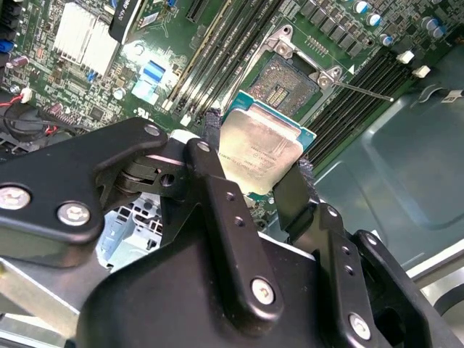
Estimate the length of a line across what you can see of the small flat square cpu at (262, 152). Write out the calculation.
Real size ≈ 4.2 cm
Edges: (220, 127), (289, 169)
Size in the image = √((289 - 220)² + (169 - 127)²) = 81 px
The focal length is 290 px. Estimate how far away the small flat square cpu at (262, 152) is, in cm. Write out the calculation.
Distance from the camera = focal length × real size / size in the image = 290 × 4.2 / 81 = 15.0 cm
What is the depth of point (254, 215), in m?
0.34
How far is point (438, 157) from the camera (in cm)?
19.8
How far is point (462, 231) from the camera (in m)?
0.15
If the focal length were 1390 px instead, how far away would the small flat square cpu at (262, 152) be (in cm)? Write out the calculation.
Distance from the camera = focal length × real size / size in the image = 1390 × 4.2 / 81 = 72.1 cm
